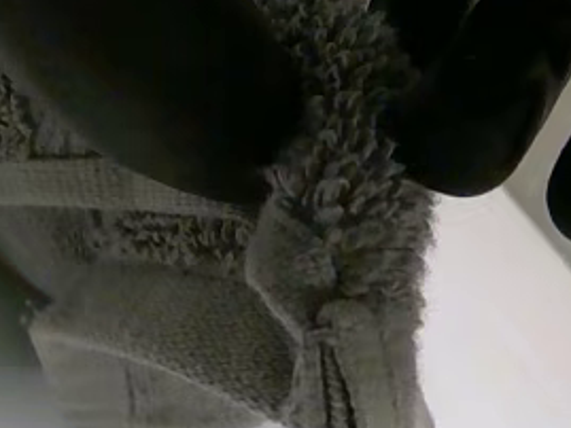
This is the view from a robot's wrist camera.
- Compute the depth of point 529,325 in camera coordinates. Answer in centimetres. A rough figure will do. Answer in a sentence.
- Point 529,325 lies at roughly 56 centimetres from the camera.
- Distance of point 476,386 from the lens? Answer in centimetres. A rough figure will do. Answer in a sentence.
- Along the camera's viewing axis, point 476,386 is 48 centimetres out.
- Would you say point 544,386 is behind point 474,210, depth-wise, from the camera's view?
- no
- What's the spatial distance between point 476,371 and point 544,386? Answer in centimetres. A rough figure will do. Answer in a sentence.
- The distance from point 476,371 to point 544,386 is 6 centimetres.
